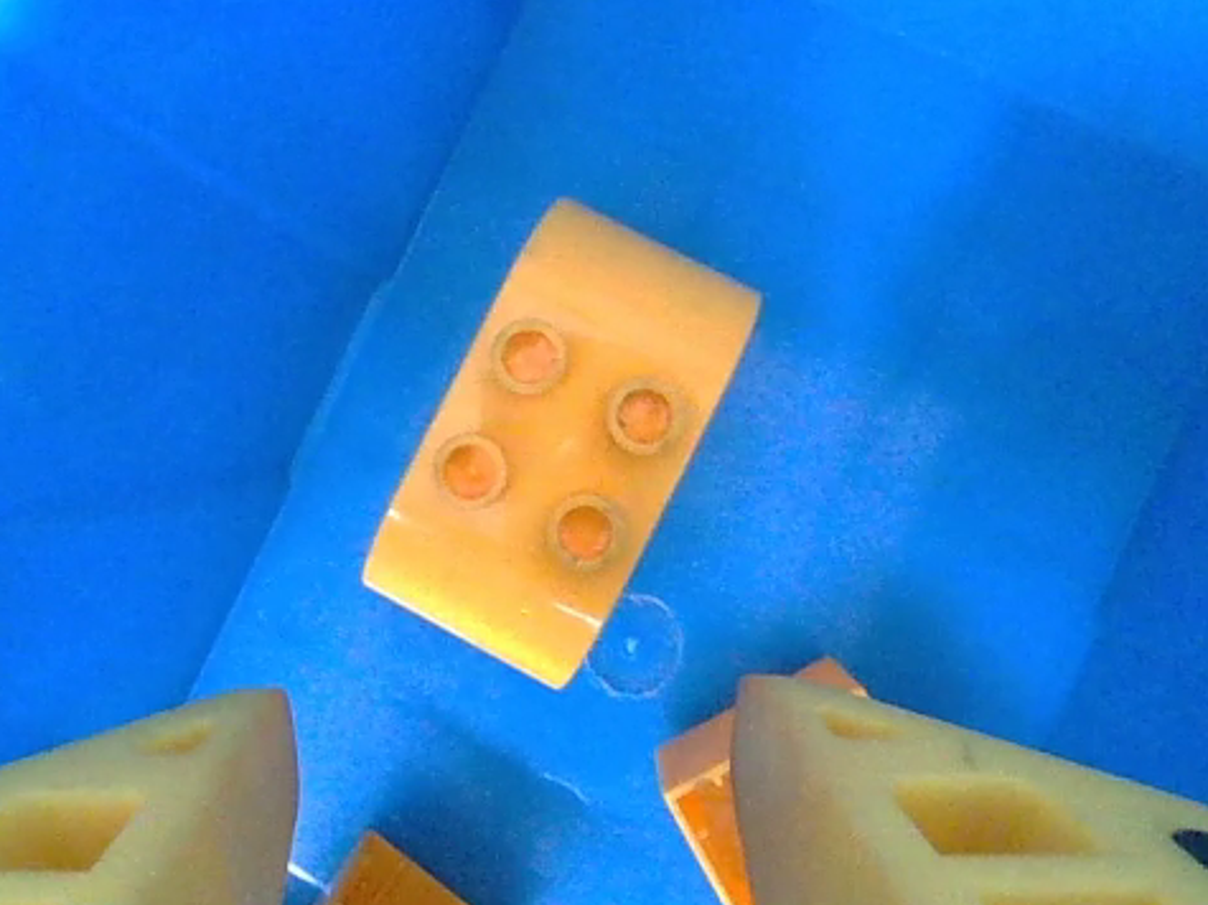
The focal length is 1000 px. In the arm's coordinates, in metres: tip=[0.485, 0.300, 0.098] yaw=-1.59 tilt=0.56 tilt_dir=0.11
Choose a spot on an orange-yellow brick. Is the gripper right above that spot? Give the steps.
Orange-yellow brick: at (558, 476)
Spot straight below the gripper: (536, 658)
Gap right in the image ≈ 0.004 m
Gap up in the image ≈ 0.024 m
Image right, in the arm's axes = (cos(yaw), sin(yaw)) = (cos(-1.59), sin(-1.59)) = (-0.019, -1.000)
Image up, in the arm's axes = (-sin(yaw), cos(yaw)) = (1.000, -0.019)
Move = gap right × image right + gap up × image up = 0.004 × (-0.019, -1.000) + 0.024 × (1.000, -0.019) = (0.024, -0.004) m
Goal = tip + move = (0.485, 0.300) + (0.024, -0.004) = (0.509, 0.296) m
Length of the move = √(0.024² + (-0.004)²) = 0.024 m
Lined up (within 0.02 m)? 0.024 ≥ 0.02, so no
